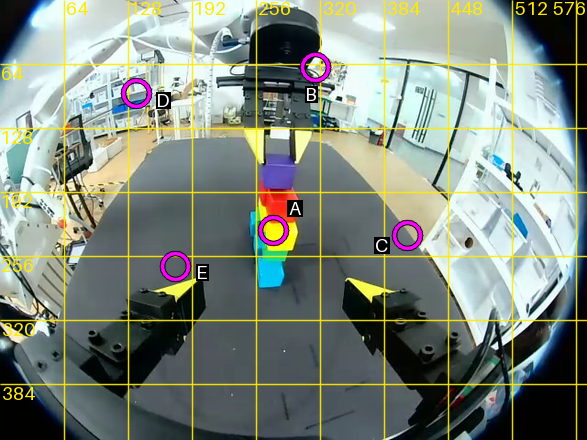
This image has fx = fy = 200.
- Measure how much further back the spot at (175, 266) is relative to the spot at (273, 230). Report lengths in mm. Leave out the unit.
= 39
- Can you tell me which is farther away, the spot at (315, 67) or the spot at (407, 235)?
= spot at (315, 67)
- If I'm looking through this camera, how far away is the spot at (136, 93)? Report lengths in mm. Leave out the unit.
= 2602
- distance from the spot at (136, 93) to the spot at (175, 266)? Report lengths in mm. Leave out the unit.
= 4557
